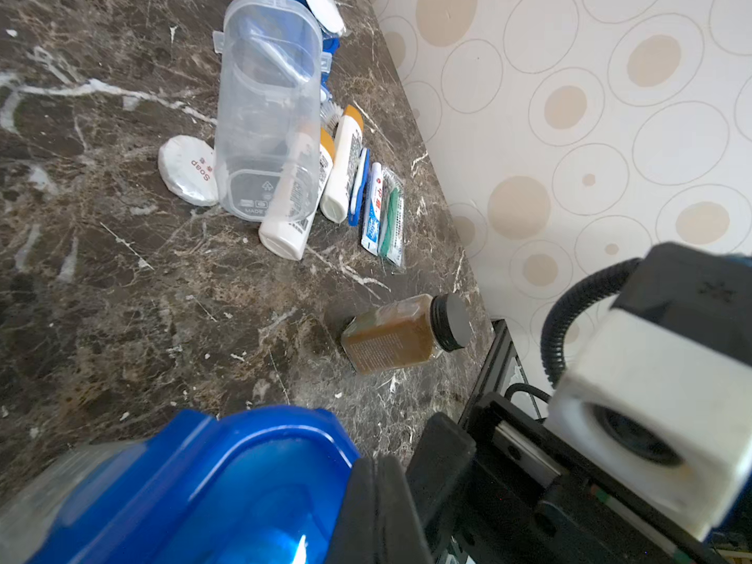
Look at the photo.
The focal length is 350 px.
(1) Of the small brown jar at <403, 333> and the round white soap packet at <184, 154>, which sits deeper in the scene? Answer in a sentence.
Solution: Of the small brown jar at <403, 333> and the round white soap packet at <184, 154>, the one sitting further away is the small brown jar.
